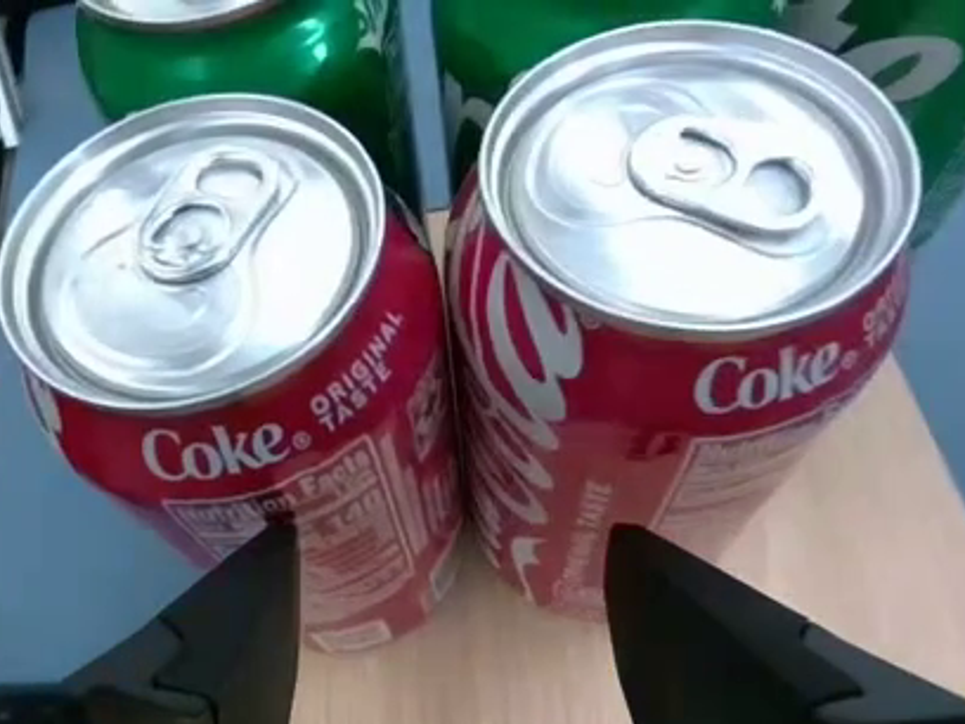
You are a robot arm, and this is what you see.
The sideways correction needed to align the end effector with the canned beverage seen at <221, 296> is 1.3 in to the left.
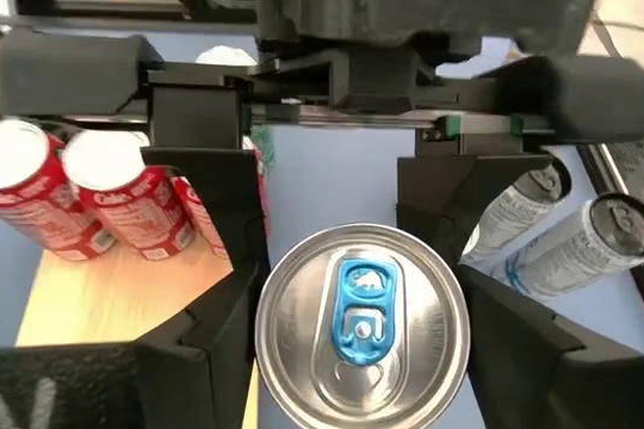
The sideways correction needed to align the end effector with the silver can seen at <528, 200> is 5.6 in to the right.
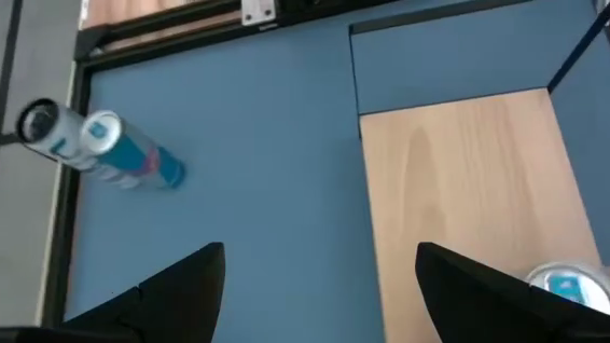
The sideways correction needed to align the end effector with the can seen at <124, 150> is 7.6 in to the left.
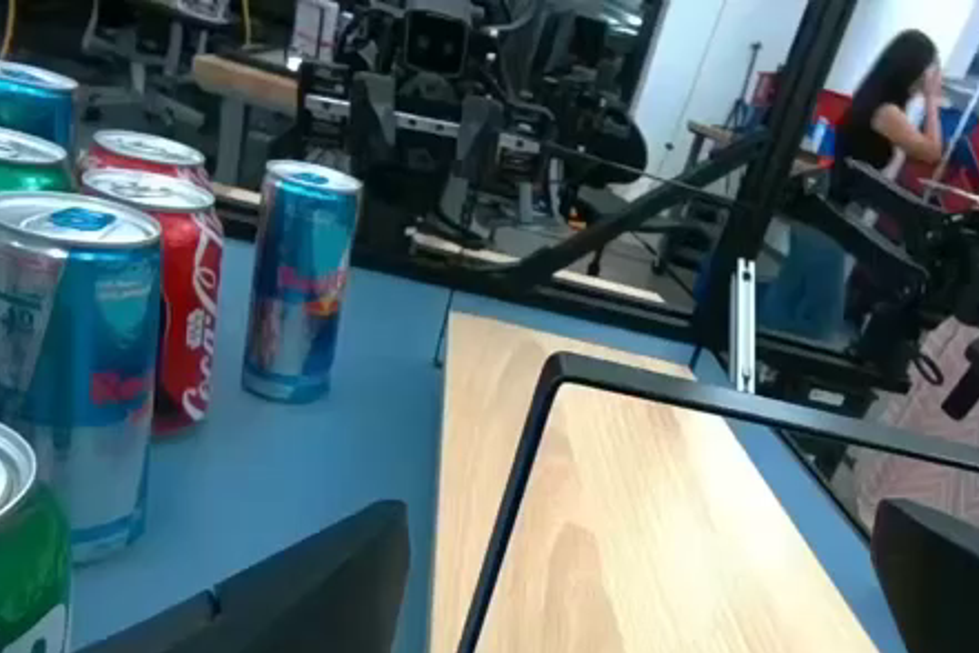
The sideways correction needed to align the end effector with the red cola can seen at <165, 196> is 8.2 in to the left.
